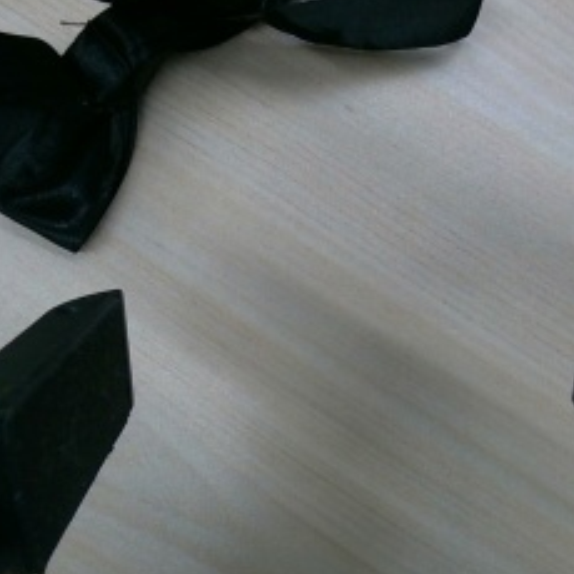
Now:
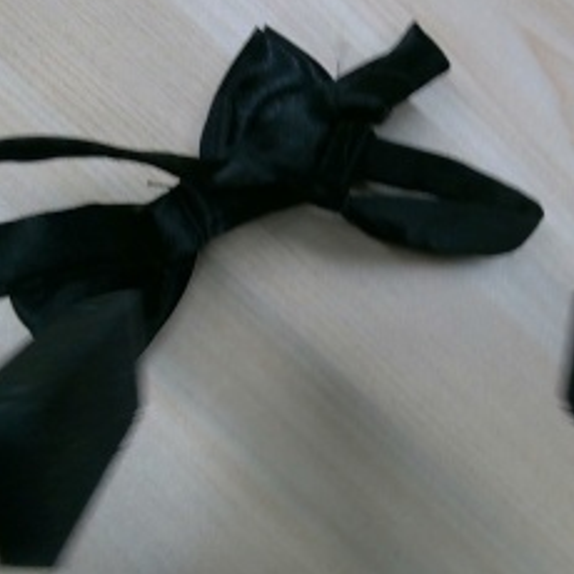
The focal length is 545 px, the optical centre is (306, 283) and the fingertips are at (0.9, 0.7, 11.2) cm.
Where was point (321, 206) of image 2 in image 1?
[253, 27]
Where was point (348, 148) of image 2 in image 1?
out of view
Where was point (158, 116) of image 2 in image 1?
out of view
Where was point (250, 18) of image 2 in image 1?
out of view
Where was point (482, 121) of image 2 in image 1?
out of view
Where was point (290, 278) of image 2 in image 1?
[239, 113]
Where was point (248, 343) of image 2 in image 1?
[209, 184]
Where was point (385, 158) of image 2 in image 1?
out of view
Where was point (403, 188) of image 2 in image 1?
out of view
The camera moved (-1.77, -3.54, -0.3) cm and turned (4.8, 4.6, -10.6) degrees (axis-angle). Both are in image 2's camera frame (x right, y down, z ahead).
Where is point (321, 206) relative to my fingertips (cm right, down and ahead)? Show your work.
In image 1: (253, 27)
Lens distortion: small
With the camera's turn undone = (253, 27) rotated by (-4.8, -4.6, 10.6) degrees = (254, 70)
Parallax in y = 70 − 206 = -136 px
Pixels from centre = 70 − 283 = -213 px
Depth = (focal length × move down − pixels from centre × move ahead) / parallax = (545 × (-3.54) − (-213) × (-0.3)) / (-136) = (-1929.3 − 63.9) / (-136) = -1993.2 / (-136) = 14.7 cm
Right of the camera = (x − centre x) × depth / focal length = (321 − 306) × 14.7 / 545 = 0.4 cm
Down from the camera = (y − centre y) × depth / focal length = (206 − 283) × 14.7 / 545 = -2.1 cm
From the fingertips = (right, down, depth) − fingertips = (0.4, -2.1, 14.7) − (0.9, 0.7, 11.2) = (-0.5, -2.8, 3.5) cm
Would the fingertips close on that exact spot? no
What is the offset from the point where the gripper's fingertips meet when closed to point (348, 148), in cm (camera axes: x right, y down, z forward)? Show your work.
In image 1: out of view, so can't triangulate
Depth by eye ≈ 14.3 cm
Right of the camera = (x − centre x) × depth / focal length = (348 − 306) × 14.3 / 545 = 1.1 cm
Down from the camera = (y − centre y) × depth / focal length = (148 − 283) × 14.3 / 545 = -3.5 cm
From the fingertips = (right, down, depth) − fingertips = (1.1, -3.5, 14.3) − (0.9, 0.7, 11.2) = (0.2, -4.2, 3.1) cm
Would the fingertips close on that exact spot? no
